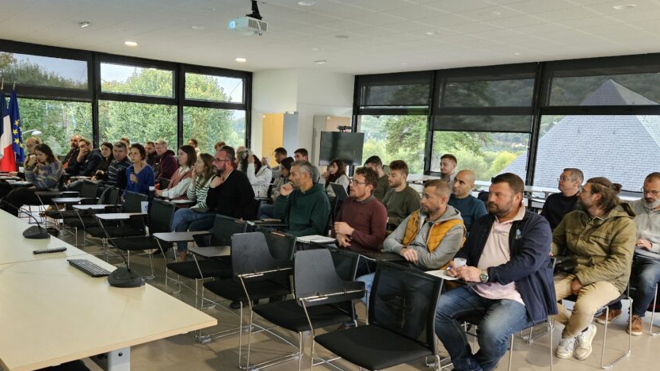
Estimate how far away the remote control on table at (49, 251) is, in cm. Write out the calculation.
Opposite edges: (32, 252), (66, 249)
Real size ≈ 23.0 cm
Size in pixels = √((66 − 32)² + (252 − 249)²) = 34 px
Focal length ≈ 520 px
Distance = focal length × real size ÷ size in pixels = 520 × 23.0 ÷ 34 = 351.8 cm
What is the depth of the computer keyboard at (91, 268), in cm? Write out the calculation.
Opposite edges: (70, 258), (106, 277)
Real size ≈ 23.4 cm
Size in pixels = √((106 − 70)² + (277 − 258)²) = 41 px
Distance = focal length × real size ÷ size in pixels = 520 × 23.4 ÷ 41 = 296.8 cm
